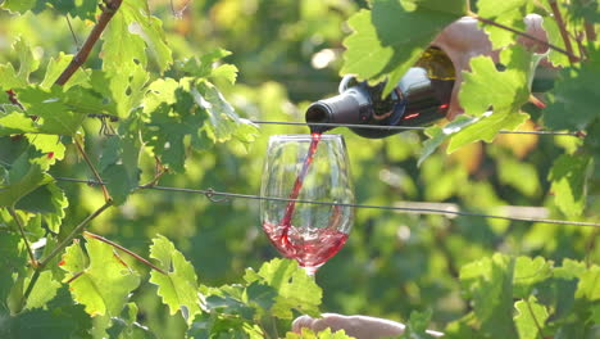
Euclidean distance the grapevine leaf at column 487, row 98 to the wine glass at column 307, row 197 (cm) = 45
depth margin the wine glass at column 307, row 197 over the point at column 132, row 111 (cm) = 27
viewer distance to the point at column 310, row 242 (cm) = 168
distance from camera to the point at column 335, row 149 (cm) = 171
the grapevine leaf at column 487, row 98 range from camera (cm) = 128
